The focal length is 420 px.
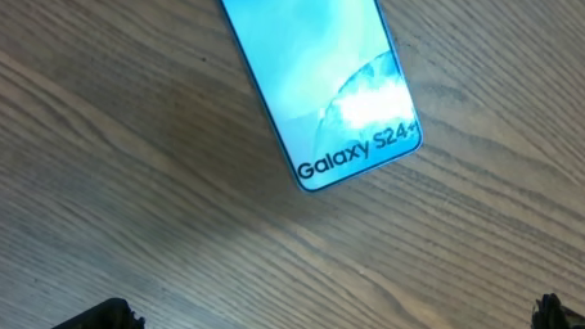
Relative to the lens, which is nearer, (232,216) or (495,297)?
(232,216)

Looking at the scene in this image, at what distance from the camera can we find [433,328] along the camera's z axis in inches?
10.50

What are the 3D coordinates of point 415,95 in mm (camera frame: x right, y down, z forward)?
(70, -39, 233)

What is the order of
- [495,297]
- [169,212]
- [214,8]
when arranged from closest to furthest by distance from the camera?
1. [214,8]
2. [169,212]
3. [495,297]

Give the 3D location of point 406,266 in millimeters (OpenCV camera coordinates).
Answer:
(72, 65, 256)

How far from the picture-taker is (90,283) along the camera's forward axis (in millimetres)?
248

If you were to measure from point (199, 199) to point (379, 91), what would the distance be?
0.116 metres

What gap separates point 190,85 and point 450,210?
0.549 feet

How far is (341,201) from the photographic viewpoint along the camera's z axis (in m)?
0.245

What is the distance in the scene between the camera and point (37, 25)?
0.718 ft

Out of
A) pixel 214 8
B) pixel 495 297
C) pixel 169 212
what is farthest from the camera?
pixel 495 297

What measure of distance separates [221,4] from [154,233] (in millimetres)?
129

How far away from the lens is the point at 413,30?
226 millimetres

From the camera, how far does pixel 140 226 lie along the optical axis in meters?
0.243

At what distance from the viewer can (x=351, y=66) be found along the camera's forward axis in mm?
219

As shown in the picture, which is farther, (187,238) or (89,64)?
(187,238)

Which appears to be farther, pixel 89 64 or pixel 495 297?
pixel 495 297

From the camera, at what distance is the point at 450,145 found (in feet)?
0.790

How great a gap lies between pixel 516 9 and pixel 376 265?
0.562 ft

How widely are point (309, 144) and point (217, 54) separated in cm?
6.7

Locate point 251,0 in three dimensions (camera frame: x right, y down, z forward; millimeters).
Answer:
(-20, -81, 212)

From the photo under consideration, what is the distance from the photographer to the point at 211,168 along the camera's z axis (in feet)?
0.779
